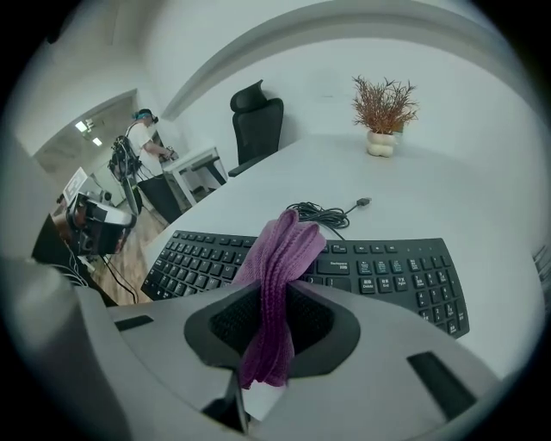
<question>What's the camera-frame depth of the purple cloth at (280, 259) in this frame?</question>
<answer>About 0.099 m</answer>
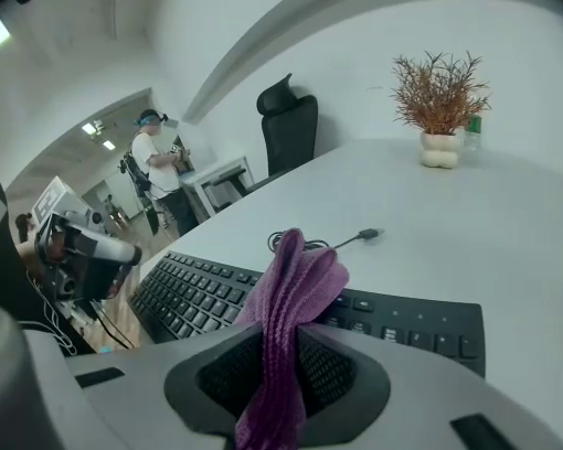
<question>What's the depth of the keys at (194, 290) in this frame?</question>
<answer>About 0.182 m</answer>
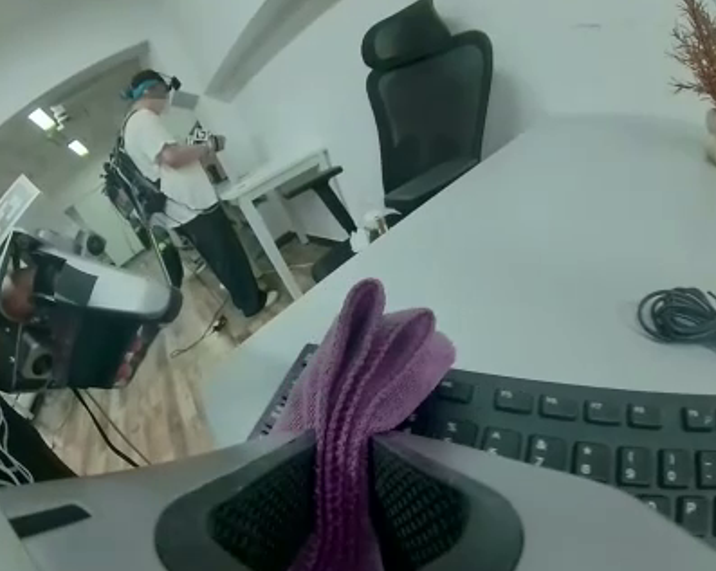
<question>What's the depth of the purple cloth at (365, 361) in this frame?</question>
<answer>About 0.101 m</answer>
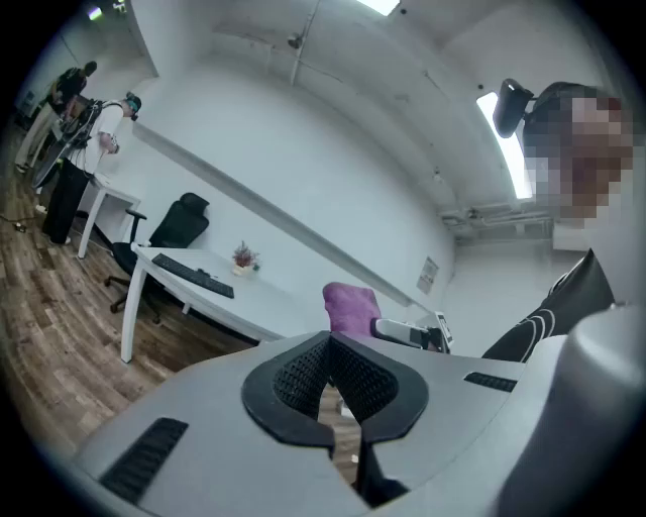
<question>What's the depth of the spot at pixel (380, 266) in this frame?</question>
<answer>About 1.895 m</answer>
